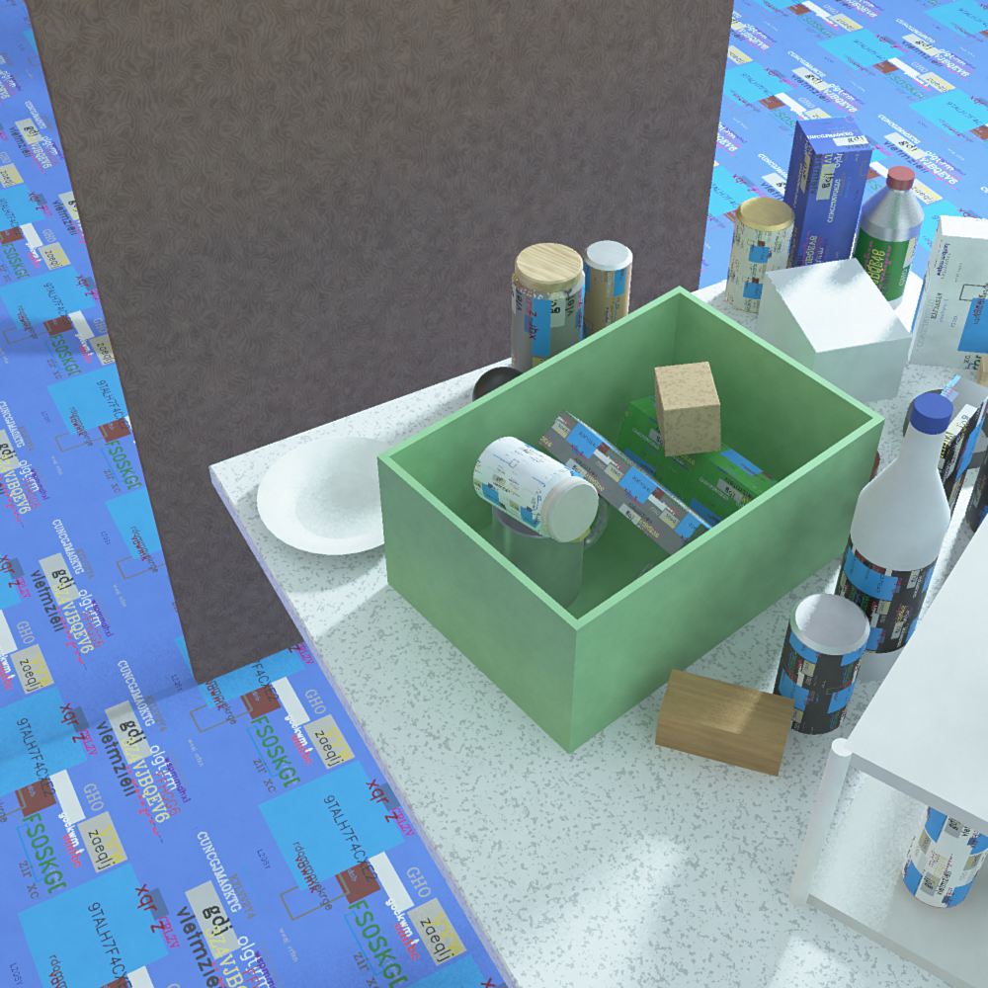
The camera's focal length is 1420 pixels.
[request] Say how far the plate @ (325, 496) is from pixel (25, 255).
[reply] 1.83 metres
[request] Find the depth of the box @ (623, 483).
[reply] 1.29 metres
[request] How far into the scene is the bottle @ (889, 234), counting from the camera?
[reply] 1.60 metres
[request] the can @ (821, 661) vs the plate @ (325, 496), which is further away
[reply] The plate
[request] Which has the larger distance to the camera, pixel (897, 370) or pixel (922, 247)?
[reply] Pixel (922, 247)
